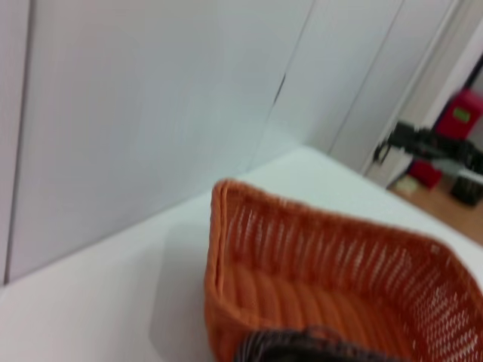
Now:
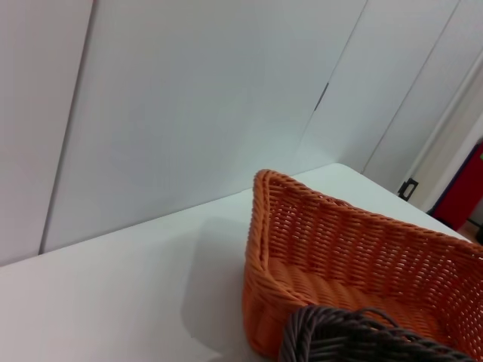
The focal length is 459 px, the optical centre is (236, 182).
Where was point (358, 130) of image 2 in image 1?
[322, 115]
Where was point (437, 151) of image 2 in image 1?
[410, 111]
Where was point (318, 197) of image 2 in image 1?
[277, 203]
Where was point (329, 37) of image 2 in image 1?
[282, 38]
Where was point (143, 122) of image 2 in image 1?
[94, 153]
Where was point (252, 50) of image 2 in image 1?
[201, 66]
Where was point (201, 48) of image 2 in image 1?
[146, 76]
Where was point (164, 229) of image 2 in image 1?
[128, 244]
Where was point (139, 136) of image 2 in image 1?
[92, 166]
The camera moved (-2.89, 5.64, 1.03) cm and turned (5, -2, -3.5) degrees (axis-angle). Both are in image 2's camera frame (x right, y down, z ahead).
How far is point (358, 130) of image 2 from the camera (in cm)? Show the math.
Match in image 1: (322, 115)
Lens distortion: small
Corrected for the turn = (322, 115) rotated by (-5, 2, 3.5) degrees = (341, 161)
Parallax in y = 161 − 130 = 31 px
Pixels from centre = 161 − 182 = -21 px
Depth = (focal length × move down − pixels from centre × move ahead) / parallax = (459 × 5.64 − (-21) × 1.03) / 31 = (2588.76 − (-21.63)) / 31 = 2610.39 / 31 = 84.2 cm
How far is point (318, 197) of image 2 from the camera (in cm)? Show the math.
Match in image 1: (277, 203)
Lens distortion: small
Corrected for the turn = (277, 203) rotated by (-5, 2, 3.5) degrees = (291, 247)
Parallax in y = 247 − 197 = 50 px
Pixels from centre = 247 − 182 = 65 px
Depth = (focal length × move down − pixels from centre × move ahead) / parallax = (459 × 5.64 − 65 × 1.03) / 50 = (2588.76 − 66.95) / 50 = 2521.81 / 50 = 50.4 cm
